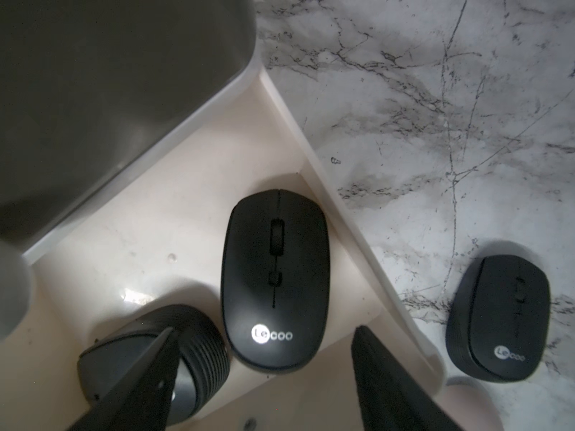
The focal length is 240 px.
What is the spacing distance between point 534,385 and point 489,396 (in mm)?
40

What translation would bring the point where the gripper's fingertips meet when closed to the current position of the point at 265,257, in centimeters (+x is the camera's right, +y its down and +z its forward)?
(-0.2, -2.9, 2.8)

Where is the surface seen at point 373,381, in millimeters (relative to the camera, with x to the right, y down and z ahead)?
(26, 48, 79)

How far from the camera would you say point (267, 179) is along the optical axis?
0.144 m

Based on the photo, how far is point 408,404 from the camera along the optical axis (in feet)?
0.213

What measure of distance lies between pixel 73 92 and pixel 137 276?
0.119 metres

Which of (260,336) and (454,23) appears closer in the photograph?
(260,336)

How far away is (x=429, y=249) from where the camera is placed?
0.226 metres

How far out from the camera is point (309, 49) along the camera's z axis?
0.703 ft

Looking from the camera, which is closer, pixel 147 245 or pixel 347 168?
pixel 147 245

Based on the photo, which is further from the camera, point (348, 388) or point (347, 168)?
point (347, 168)

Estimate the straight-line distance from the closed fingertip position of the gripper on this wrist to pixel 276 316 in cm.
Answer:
2.6

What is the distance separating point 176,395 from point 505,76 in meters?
0.323

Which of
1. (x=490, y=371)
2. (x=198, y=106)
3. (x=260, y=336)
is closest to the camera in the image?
(x=198, y=106)

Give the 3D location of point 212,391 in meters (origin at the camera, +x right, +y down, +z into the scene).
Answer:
(-0.043, 0.094, 0.137)

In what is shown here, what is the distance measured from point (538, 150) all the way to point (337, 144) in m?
0.163

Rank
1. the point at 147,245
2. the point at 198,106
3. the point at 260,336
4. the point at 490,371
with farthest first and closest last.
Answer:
the point at 490,371, the point at 147,245, the point at 260,336, the point at 198,106

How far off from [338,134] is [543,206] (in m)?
0.178

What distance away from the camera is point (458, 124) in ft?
0.721

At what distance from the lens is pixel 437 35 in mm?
215

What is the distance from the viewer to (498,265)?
0.211m

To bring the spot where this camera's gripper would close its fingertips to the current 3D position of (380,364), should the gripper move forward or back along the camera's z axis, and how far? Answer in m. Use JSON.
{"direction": "back", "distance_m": 0.018}

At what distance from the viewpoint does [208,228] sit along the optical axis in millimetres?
145

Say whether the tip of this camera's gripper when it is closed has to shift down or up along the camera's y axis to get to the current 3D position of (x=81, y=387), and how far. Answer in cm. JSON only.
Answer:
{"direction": "down", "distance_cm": 5.0}

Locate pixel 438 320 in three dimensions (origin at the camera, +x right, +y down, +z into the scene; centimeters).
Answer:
(13.2, 8.6, 23.1)

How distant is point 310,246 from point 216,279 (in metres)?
0.063

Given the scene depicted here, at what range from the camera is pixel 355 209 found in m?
0.223
